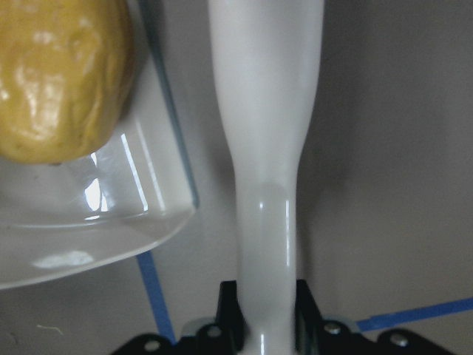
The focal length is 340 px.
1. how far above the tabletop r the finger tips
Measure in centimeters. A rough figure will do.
I'd estimate 6 cm.
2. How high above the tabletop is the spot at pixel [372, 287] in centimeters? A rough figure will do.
It's 0 cm up.
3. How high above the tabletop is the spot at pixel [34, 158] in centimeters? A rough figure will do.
Its height is 4 cm.
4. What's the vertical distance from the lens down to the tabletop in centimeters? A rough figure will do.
The camera is at 20 cm.
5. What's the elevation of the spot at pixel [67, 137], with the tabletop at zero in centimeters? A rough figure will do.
Its height is 5 cm.
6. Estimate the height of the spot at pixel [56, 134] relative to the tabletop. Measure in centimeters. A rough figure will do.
Its height is 5 cm.
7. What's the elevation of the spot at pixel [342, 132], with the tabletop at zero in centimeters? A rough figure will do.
Its height is 0 cm.
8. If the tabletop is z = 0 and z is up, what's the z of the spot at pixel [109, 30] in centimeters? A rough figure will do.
It's 4 cm up.
